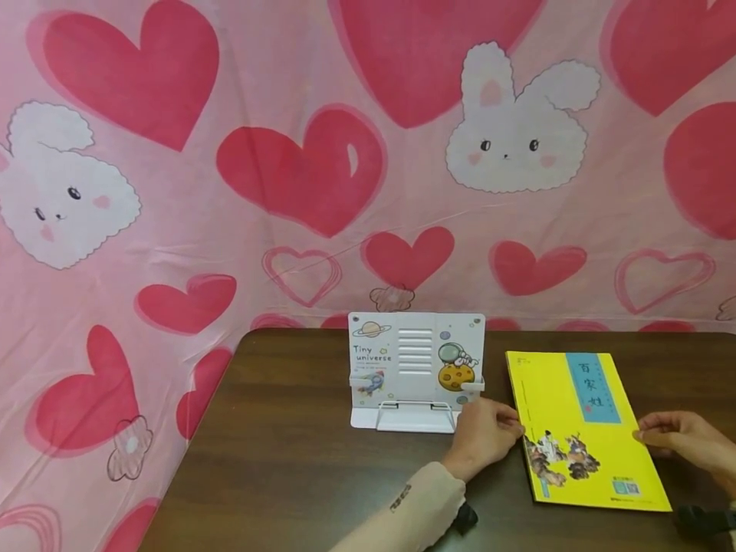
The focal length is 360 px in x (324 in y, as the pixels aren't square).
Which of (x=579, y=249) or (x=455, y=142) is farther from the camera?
(x=579, y=249)

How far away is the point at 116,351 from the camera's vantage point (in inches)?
18.21

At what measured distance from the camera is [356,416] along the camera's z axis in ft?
1.944

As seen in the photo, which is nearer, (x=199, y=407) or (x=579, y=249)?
(x=579, y=249)

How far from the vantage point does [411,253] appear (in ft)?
2.004

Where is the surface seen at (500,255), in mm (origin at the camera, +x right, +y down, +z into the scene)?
(224, -39, 599)

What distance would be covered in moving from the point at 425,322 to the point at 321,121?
0.353 metres

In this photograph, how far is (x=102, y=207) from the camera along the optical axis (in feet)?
1.472

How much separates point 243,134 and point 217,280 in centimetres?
26.6

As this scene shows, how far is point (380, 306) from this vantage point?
70.1 centimetres

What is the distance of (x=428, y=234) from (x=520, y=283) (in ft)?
0.665

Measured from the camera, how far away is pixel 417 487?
417 mm

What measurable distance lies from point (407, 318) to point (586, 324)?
0.401 metres

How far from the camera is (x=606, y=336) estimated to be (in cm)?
70.1

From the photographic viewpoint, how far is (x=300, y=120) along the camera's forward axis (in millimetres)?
489

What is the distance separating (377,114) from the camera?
46.0cm

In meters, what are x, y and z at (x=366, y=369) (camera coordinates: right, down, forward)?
(-0.003, 0.170, 0.582)

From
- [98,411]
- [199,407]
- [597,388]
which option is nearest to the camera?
[98,411]

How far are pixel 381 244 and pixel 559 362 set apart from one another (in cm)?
36.8

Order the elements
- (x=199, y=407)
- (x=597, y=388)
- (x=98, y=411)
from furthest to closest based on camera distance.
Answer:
(x=199, y=407)
(x=597, y=388)
(x=98, y=411)

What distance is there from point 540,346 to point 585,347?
8.8cm

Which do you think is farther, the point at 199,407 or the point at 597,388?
the point at 199,407

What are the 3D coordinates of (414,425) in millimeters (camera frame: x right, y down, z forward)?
(76, 267, 574)
